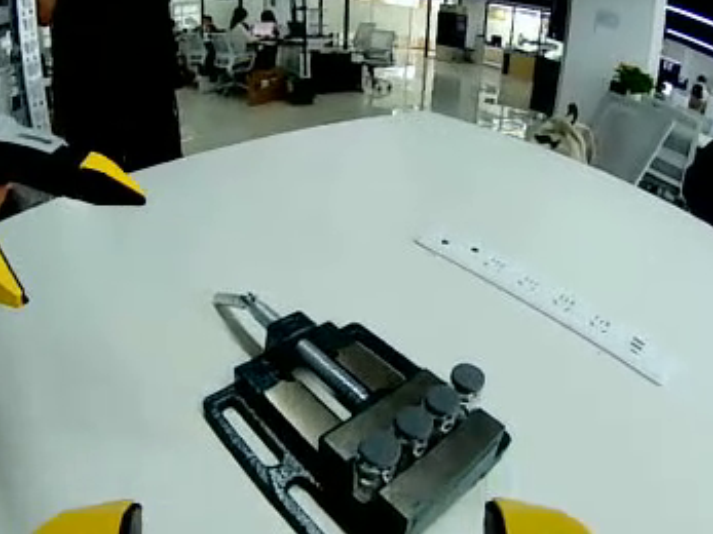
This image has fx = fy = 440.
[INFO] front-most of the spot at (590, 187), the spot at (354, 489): spot at (354, 489)
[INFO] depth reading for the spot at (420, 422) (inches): 7.7
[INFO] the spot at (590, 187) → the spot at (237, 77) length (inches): 182.6
